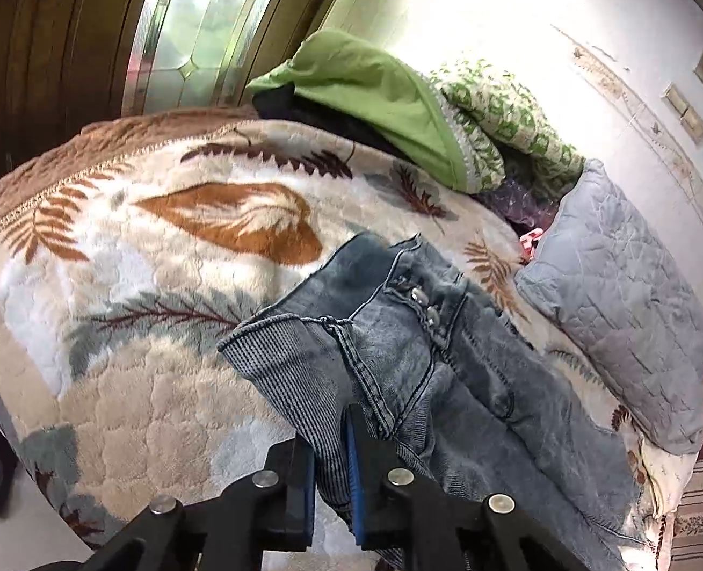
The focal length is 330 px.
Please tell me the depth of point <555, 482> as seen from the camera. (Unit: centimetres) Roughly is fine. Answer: 23 cm
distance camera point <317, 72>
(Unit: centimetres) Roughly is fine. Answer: 44 cm
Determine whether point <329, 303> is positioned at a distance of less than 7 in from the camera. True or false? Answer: false
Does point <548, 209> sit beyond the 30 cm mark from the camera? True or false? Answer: true
